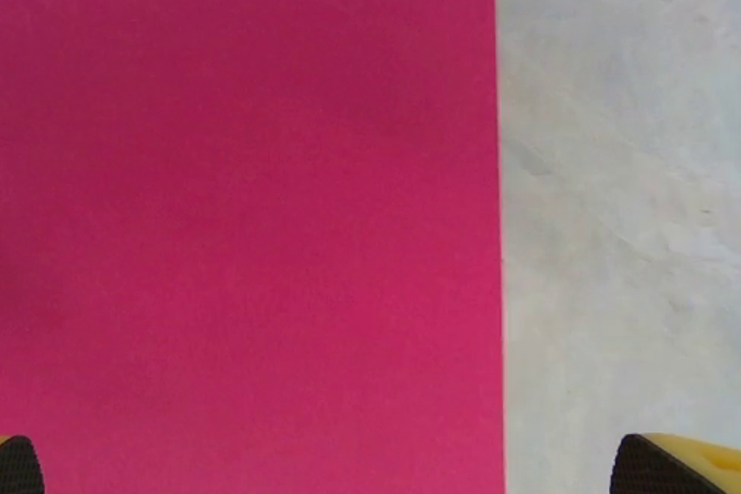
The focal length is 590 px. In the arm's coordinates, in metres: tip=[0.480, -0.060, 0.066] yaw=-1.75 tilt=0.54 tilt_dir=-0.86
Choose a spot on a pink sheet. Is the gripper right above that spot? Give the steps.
Pink sheet: at (178, 226)
Spot straight below the gripper: (255, 389)
Error right in the image ≈ -0.016 m
Error up in the image ≈ 0.037 m
Image right, in the arm's axes = (cos(yaw), sin(yaw)) = (cos(-1.75), sin(-1.75)) = (-0.178, -0.984)
Image up, in the arm's axes = (-sin(yaw), cos(yaw)) = (0.984, -0.178)
Move = error right × image right + error up × image up = -0.016 × (-0.178, -0.984) + 0.037 × (0.984, -0.178) = (0.039, 0.009) m
Target = tip + move = (0.480, -0.060) + (0.039, 0.009) = (0.519, -0.051) m
Distance to move = √(0.039² + 0.009²) = 0.040 m
Lined up (within 0.02 m)? 0.040 ≥ 0.02, so no
